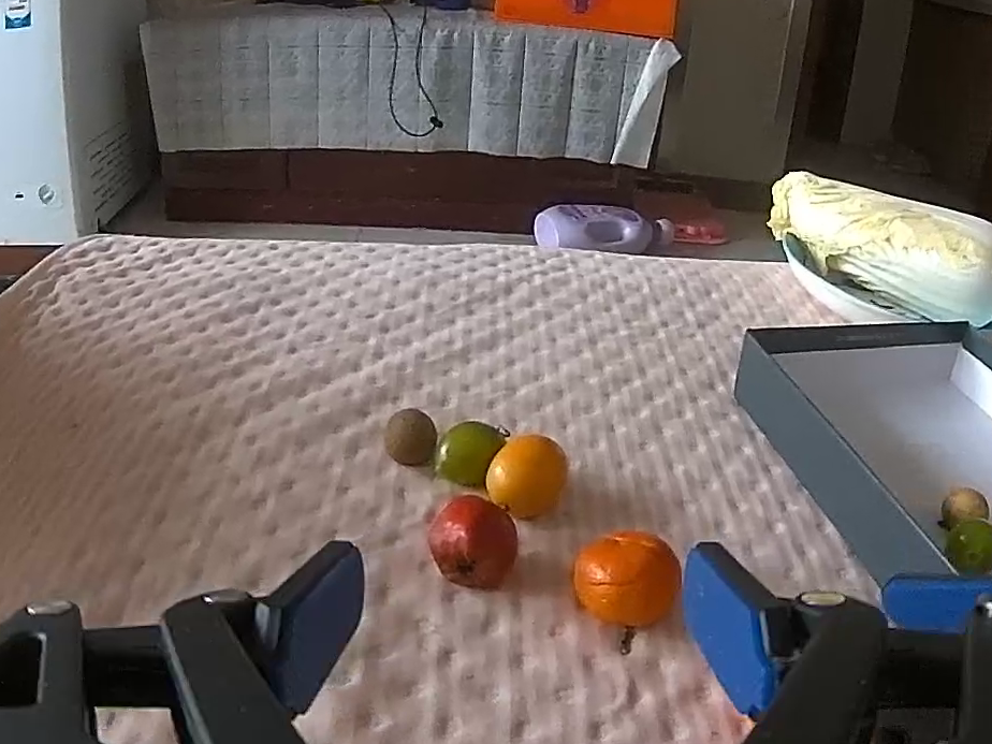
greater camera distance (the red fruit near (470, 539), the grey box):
the grey box
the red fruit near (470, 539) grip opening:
4 cm
